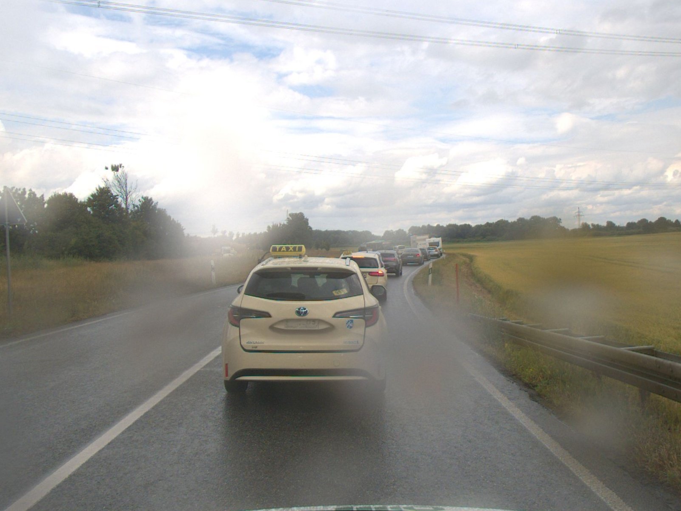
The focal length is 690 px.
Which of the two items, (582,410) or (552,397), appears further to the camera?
(552,397)

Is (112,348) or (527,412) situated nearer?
(527,412)

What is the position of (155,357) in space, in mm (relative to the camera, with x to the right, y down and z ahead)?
(-2710, 1421, 10124)

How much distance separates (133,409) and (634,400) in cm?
467

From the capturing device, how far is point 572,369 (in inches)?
317

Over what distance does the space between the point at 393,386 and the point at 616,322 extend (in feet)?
37.6

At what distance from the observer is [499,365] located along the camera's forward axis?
9.25 m

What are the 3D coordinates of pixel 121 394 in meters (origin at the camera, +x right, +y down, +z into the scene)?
(-2.35, 1.42, 7.43)

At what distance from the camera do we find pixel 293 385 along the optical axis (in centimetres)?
645

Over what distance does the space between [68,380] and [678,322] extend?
51.2ft

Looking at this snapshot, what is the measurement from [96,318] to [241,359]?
10.8 metres

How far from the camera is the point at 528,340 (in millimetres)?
9928

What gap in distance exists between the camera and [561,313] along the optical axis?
21.1 metres

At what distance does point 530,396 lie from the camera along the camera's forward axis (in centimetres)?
729

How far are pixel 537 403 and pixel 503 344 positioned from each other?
289 cm

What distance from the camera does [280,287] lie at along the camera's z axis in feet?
24.4

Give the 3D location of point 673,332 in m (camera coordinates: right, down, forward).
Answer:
(7.86, 1.74, 16.10)

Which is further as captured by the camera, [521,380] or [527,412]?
[521,380]

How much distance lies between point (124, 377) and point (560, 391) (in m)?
5.14

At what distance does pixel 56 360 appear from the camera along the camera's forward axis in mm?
9845

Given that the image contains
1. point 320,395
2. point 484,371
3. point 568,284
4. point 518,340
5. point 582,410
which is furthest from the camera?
point 568,284

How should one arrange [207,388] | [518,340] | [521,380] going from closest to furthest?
[207,388]
[521,380]
[518,340]

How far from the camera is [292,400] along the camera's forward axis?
656cm
